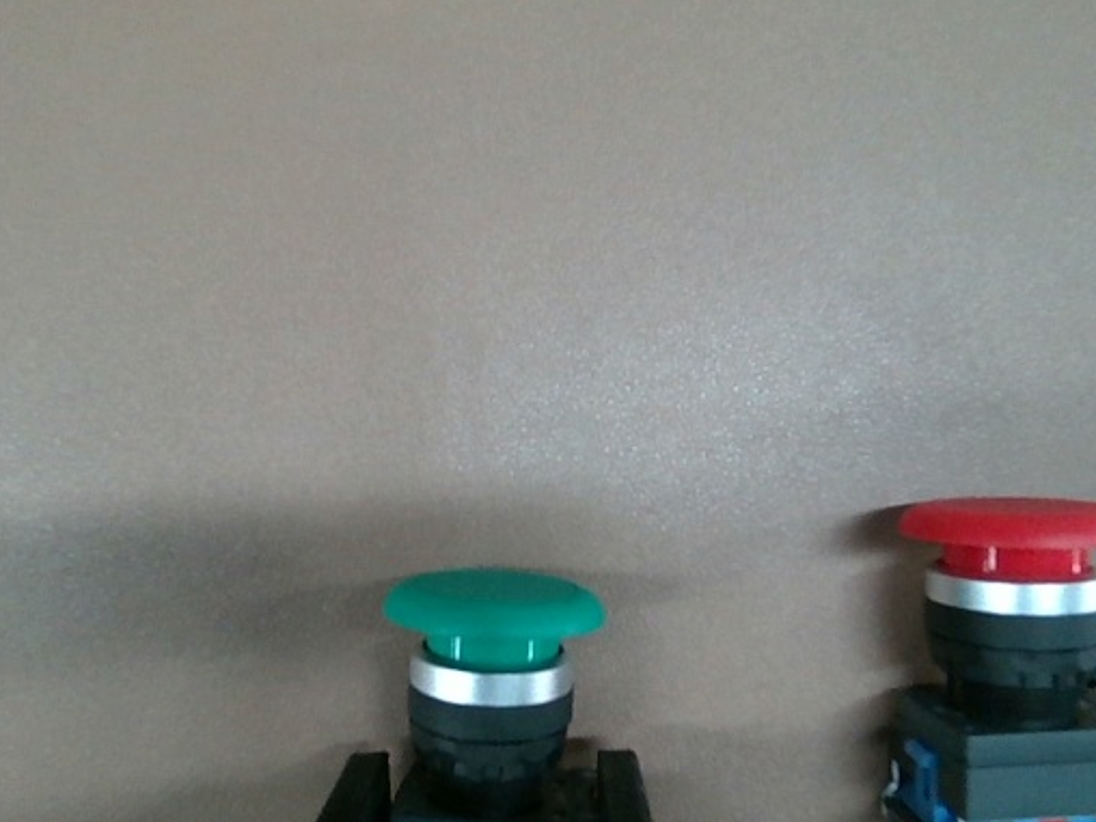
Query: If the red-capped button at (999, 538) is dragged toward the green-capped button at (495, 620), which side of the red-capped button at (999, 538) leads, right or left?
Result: left
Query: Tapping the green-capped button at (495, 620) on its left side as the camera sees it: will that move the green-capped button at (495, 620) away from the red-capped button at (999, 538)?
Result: no
